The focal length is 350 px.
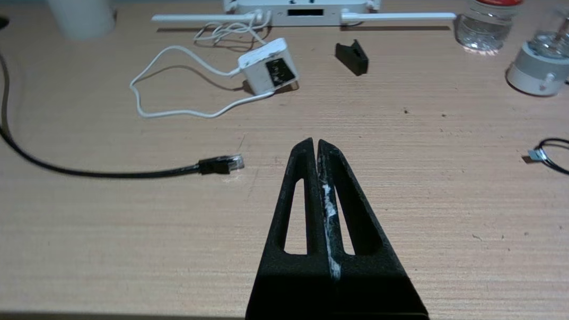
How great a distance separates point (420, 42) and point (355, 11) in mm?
116

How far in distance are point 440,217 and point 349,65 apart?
24.5cm

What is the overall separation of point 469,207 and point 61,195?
1.166 feet

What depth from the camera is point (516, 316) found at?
8.77 inches

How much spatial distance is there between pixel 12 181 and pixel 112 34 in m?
0.308

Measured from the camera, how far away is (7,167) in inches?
13.09

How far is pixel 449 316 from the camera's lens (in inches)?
8.84

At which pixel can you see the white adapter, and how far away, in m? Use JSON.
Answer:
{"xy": [269, 66], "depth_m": 0.399}

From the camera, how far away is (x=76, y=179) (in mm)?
316

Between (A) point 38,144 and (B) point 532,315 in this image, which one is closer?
(B) point 532,315

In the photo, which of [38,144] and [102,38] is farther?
[102,38]

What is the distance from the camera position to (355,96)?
0.412 m

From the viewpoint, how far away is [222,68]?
0.457m

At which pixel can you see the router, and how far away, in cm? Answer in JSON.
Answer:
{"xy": [300, 0], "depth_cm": 55.0}

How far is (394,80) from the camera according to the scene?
43.6 cm

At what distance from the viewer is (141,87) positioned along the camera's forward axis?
0.426m

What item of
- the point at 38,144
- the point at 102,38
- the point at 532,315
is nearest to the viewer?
the point at 532,315

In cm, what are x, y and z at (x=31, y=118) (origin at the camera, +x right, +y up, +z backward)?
(-28.5, 4.6, -38.6)

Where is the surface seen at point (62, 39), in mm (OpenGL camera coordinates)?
(-343, 187, -532)
